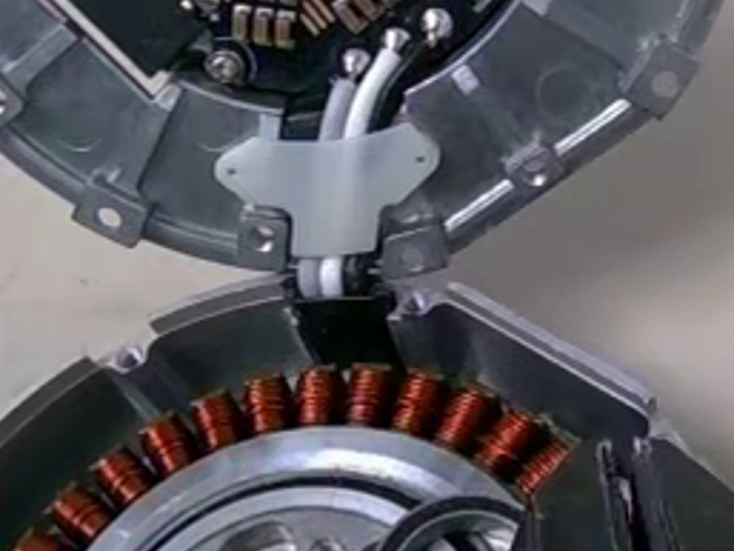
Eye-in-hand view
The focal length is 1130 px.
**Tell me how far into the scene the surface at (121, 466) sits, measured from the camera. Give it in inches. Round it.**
5 in, roughly.

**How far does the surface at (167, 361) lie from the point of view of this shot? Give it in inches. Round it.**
Its depth is about 5 in.

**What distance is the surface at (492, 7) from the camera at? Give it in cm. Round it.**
I'd say 12 cm.

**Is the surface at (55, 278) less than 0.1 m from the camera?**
no

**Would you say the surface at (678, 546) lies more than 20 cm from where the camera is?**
no

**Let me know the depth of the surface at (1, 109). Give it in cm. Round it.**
The surface at (1, 109) sits about 12 cm away.

